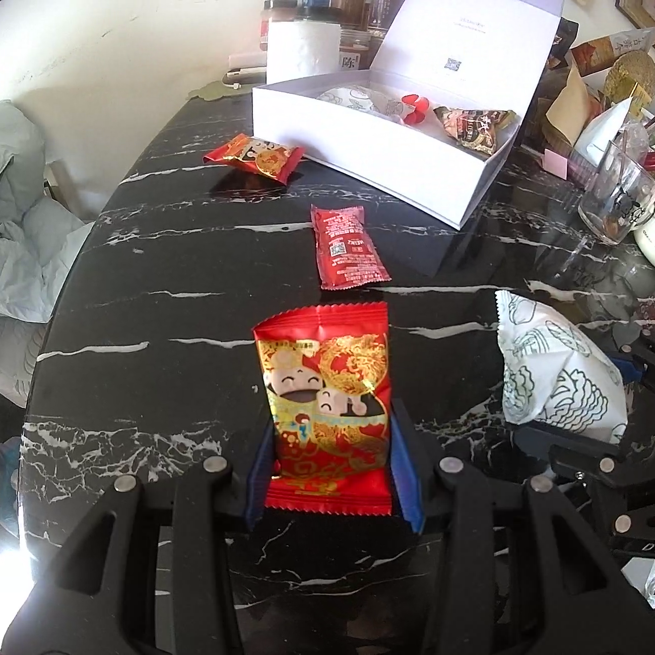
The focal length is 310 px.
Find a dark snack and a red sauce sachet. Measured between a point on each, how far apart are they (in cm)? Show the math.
Dark snack: at (474, 125), depth ≈ 27.6 cm
Red sauce sachet: at (345, 247), depth ≈ 17.8 cm
Gap in the image plane ≈ 23.9 cm
Depth gap = 27.6 - 17.8 = 9.8 cm
Distance = √(gap in the image plane² + depth gap²) = √(23.9² + 9.8²) = 25.8 cm
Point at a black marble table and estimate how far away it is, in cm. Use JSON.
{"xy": [142, 302], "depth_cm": 15.4}
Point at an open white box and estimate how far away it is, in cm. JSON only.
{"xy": [385, 147], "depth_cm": 20.2}
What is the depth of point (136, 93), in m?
0.413
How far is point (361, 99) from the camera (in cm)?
26.7
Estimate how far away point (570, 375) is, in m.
0.091
